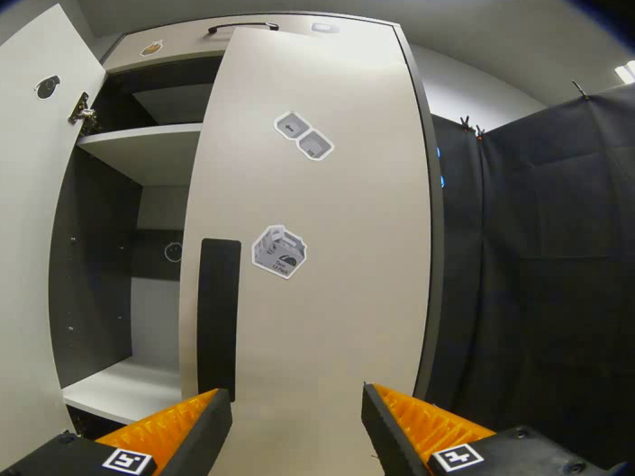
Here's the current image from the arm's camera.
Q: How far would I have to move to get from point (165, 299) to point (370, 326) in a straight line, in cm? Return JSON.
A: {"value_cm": 43.3}
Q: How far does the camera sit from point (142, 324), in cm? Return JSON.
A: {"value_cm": 48.9}
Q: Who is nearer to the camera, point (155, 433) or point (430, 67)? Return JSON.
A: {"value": "point (155, 433)"}
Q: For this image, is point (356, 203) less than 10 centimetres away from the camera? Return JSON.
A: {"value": false}
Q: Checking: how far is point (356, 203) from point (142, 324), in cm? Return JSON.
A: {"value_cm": 51.1}
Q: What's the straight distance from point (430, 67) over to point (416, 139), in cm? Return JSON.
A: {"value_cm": 167.6}
